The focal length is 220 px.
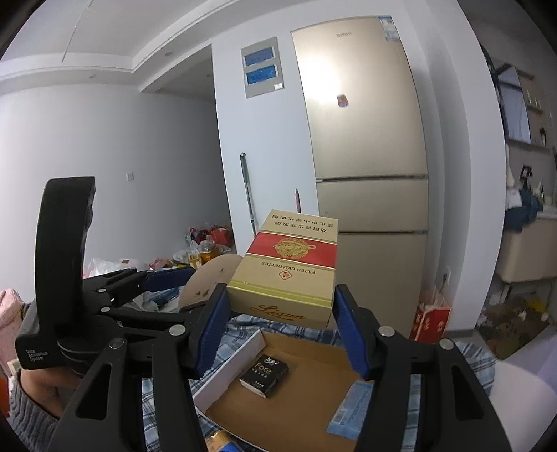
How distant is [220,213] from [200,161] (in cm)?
93.9

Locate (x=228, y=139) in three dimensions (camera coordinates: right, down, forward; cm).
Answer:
(-42.4, -74.4, 173.7)

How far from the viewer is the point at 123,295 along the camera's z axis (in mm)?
144

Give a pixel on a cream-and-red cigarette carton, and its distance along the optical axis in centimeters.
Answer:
(285, 275), 11.7 centimeters

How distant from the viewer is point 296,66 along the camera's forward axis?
1315 millimetres

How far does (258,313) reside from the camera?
0.116 meters

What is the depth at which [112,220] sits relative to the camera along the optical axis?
196.2 centimetres

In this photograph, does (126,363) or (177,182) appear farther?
(177,182)

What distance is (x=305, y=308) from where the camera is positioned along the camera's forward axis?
10.3 cm

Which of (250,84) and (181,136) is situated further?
(181,136)

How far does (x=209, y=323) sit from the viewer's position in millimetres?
82

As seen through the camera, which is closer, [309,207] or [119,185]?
[309,207]

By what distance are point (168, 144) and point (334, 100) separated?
2.560 meters

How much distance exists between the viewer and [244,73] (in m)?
1.491

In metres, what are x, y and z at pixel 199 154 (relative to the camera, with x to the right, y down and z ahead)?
(-1.226, -1.120, 3.130)

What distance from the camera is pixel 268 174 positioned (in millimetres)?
1679

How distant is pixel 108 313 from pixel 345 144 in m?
0.986

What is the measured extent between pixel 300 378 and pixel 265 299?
0.263 metres

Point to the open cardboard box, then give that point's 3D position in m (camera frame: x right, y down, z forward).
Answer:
(308, 382), at (0.045, 0.236, 0.268)
